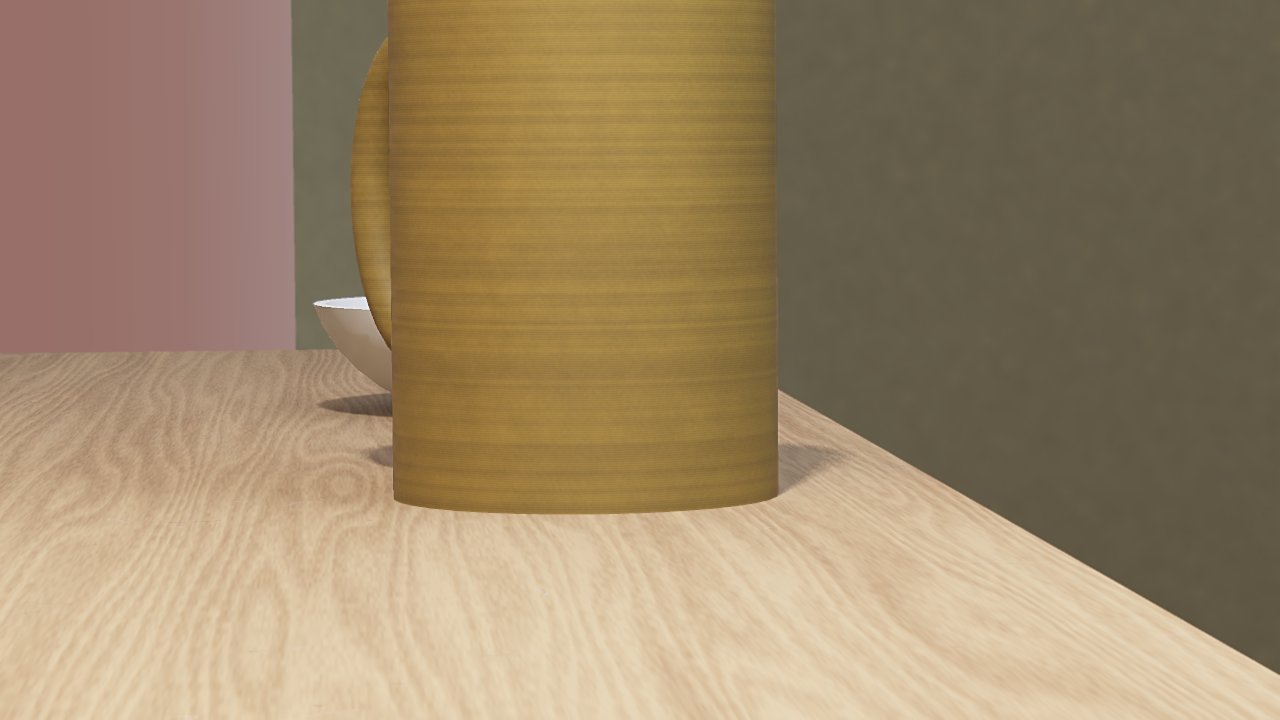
est. distance the mug at (x=574, y=252) to the spot at (x=772, y=394) (mm): 55
distance from the spot at (x=698, y=458) to the spot at (x=672, y=502) (mm): 10
farthest of the spot at (x=672, y=502) and the spot at (x=790, y=356): spot at (x=790, y=356)
camera depth of the mug at (x=574, y=252) (mm): 707
range to the spot at (x=1056, y=571) (mm): 612
nearer the camera, the spot at (x=772, y=394) or the spot at (x=860, y=391): spot at (x=772, y=394)
viewer distance to the spot at (x=486, y=280) (mm): 712
